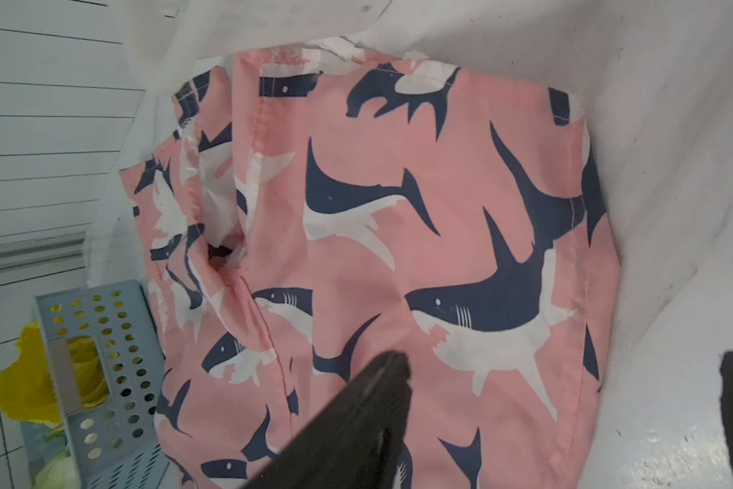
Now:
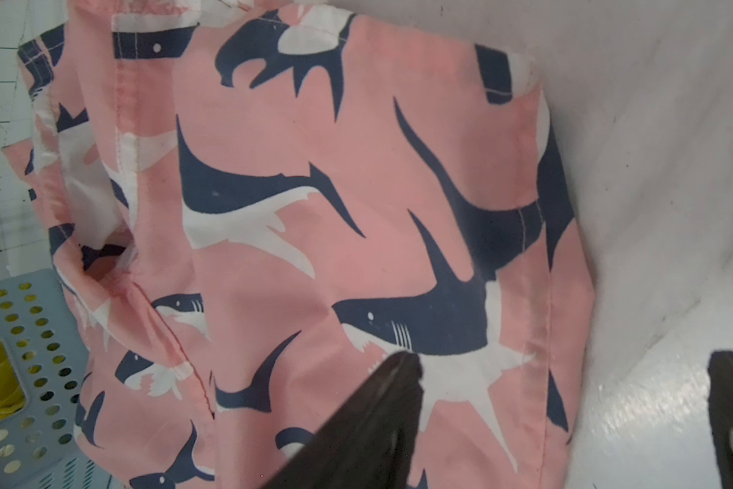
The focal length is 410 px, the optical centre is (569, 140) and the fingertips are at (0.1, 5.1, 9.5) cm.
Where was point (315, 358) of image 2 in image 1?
[387, 340]
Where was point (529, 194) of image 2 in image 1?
[578, 189]
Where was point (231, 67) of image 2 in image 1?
[360, 103]
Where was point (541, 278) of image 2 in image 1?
[583, 251]
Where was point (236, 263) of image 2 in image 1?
[340, 253]
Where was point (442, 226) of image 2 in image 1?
[509, 217]
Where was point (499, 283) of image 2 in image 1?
[555, 250]
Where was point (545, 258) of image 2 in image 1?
[586, 237]
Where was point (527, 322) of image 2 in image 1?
[572, 283]
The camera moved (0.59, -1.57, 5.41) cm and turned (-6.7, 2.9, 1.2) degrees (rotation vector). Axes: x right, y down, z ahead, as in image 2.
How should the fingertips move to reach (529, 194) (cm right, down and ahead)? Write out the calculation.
Match in image 1: (578, 189)
Lens distortion: small
Corrected for the turn = (578, 189) rotated by (6.7, -2.9, -1.2) degrees = (558, 141)
Disparity in y = 141 - 194 = -53 px
Pixels from centre = 141 - 140 = 1 px
Depth = (focal length * move down - pixels from centre * move ahead) / disparity = (410 * (-1.57) - 1 * 5.41) / (-53) = (-643.7 - 5.41) / (-53) = -649.11 / (-53) = 12.2 cm
Right of the camera = (x - centre x) * depth / focal length = (529 - 569) * 12.2 / 410 = -1.2 cm
Down from the camera = (y - centre y) * depth / focal length = (194 - 140) * 12.2 / 410 = 1.6 cm
From the fingertips = (right, down, depth) - fingertips = (-1.2, 1.6, 12.2) - (0.1, 5.1, 9.5) = (-1.3, -3.5, 2.7) cm
Between the fingers? no
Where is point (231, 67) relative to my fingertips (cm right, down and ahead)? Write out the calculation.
Match in image 1: (360, 103)
Lens distortion: small
Corrected for the turn = (360, 103) rotated by (6.7, -2.9, -1.2) degrees = (328, 57)
Disparity in x = 328 - 231 = 97 px
Pixels from centre = 328 - 569 = -241 px
Depth = (focal length * move right - pixels from centre * move ahead) / disparity = (410 * 0.59 - (-241) * 5.41) / 97 = (241.9 - (-1303.81)) / 97 = 1545.71 / 97 = 15.9 cm
Right of the camera ≈ -13.1 cm
Down from the camera ≈ -2.6 cm
From the fingertips = (right, down, depth) - fingertips = (-13.1, -2.6, 15.9) - (0.1, 5.1, 9.5) = (-13.2, -7.7, 6.4) cm
Between the fingers? no
